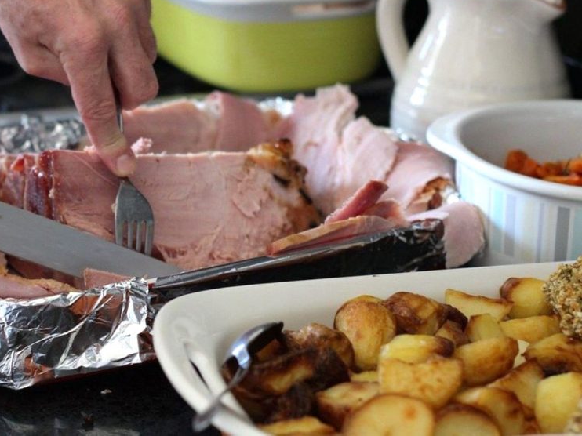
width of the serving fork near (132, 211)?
Around 26mm.
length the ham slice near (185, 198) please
Around 209mm.
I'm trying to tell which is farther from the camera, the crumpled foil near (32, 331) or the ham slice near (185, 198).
The ham slice.
